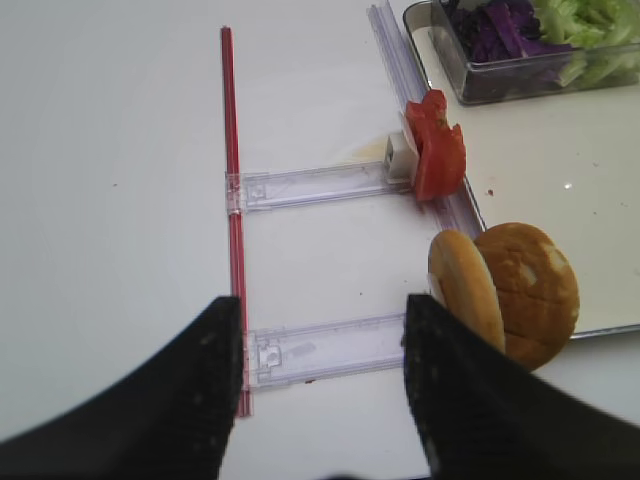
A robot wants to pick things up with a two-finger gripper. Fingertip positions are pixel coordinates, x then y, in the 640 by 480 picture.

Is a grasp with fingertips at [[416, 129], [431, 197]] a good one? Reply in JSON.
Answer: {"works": false, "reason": "finger_hits_object"}

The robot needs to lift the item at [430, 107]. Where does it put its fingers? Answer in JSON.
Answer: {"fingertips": [[370, 148], [468, 148]]}

